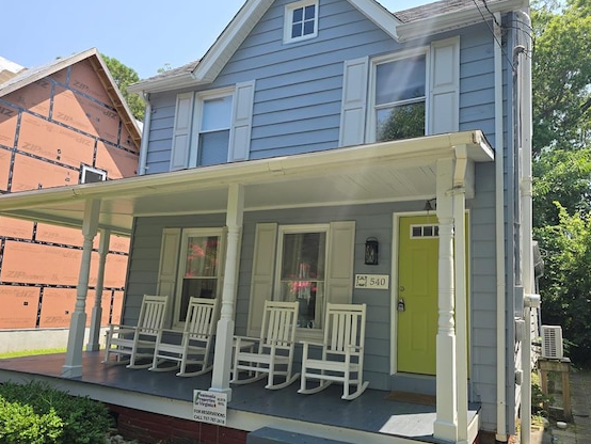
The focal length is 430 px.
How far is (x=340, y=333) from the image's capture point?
4690 millimetres

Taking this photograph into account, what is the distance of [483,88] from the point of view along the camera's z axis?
463 centimetres

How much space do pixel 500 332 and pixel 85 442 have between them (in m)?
3.84

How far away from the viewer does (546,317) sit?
1003cm

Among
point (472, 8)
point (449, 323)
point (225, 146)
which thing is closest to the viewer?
point (449, 323)

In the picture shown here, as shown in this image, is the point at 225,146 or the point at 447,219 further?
the point at 225,146

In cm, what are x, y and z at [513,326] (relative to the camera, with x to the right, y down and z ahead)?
(205, 98, 392)

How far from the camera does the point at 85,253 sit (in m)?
5.23

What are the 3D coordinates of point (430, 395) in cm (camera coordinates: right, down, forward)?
(137, 176, 426)

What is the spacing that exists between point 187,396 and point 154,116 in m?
4.72

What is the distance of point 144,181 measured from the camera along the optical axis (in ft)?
15.0

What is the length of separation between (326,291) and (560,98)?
16.3m

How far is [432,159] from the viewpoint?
127 inches

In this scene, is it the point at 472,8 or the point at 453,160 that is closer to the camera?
the point at 453,160

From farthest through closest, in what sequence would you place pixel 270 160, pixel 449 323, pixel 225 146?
pixel 225 146
pixel 270 160
pixel 449 323

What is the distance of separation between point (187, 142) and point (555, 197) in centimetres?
1240

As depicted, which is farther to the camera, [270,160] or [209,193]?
[209,193]

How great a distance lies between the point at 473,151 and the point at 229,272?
2.46m

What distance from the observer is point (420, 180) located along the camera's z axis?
162 inches

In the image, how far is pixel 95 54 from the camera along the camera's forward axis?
11181mm

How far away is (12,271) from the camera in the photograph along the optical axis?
9.23 meters

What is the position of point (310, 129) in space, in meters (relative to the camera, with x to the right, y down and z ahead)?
(0.21, -1.21, 5.69)

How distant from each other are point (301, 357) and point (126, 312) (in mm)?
3138
